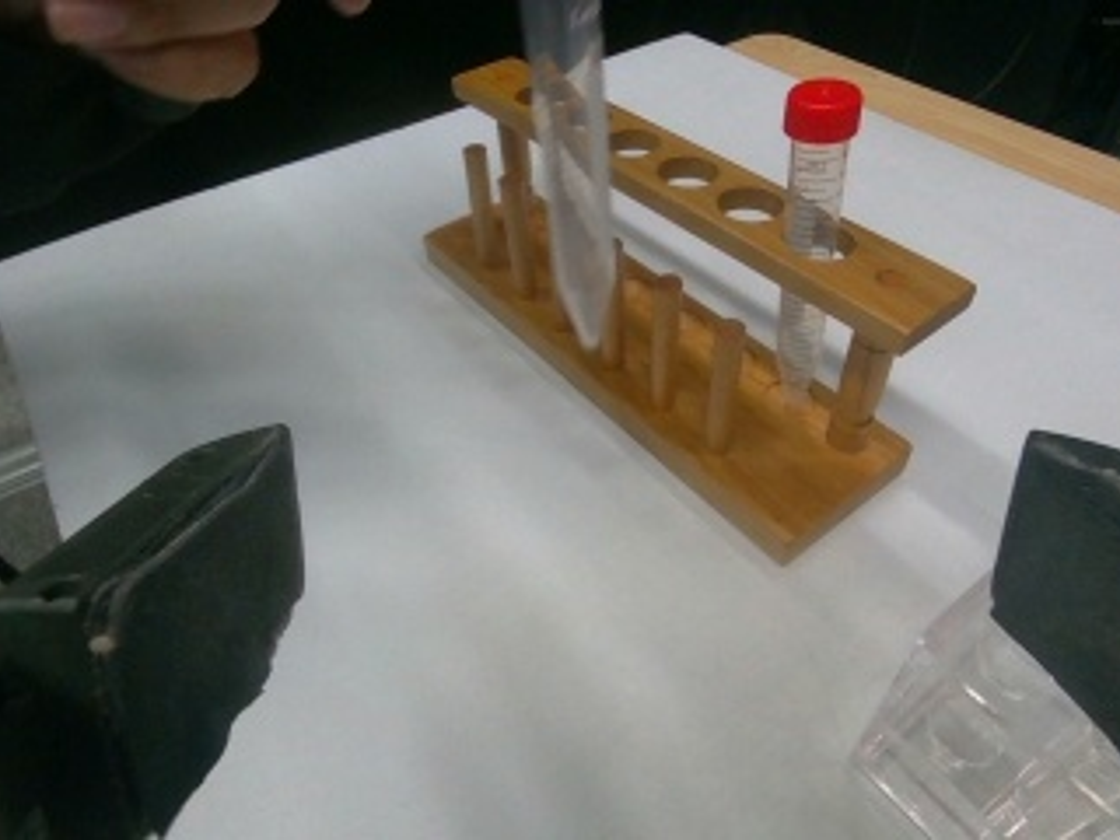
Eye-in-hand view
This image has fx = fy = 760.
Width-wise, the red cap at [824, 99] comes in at 2 centimeters.
